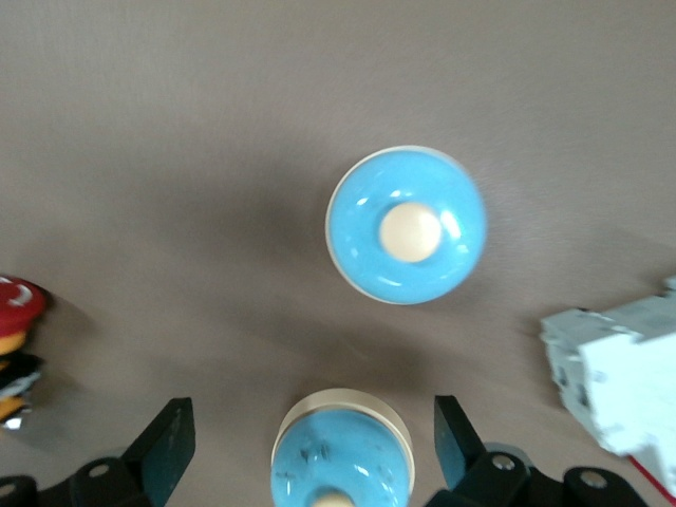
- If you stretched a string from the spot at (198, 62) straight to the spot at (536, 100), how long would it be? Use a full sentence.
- Measured in 3D, the distance from the spot at (198, 62) to the spot at (536, 100) is 0.141 m.
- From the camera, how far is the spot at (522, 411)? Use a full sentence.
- Measured from the camera, the spot at (522, 411) is 0.181 m away.
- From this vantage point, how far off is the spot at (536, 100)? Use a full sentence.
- The camera sees the spot at (536, 100) at a depth of 0.164 m.
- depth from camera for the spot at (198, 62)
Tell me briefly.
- The spot at (198, 62) is at a depth of 0.173 m.
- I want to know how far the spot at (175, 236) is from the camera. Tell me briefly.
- The depth of the spot at (175, 236) is 0.184 m.
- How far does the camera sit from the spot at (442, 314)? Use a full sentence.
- As far as I can tell, the spot at (442, 314) is 0.179 m from the camera.
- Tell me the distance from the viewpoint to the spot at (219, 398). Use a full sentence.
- In this image, the depth of the spot at (219, 398) is roughly 0.192 m.
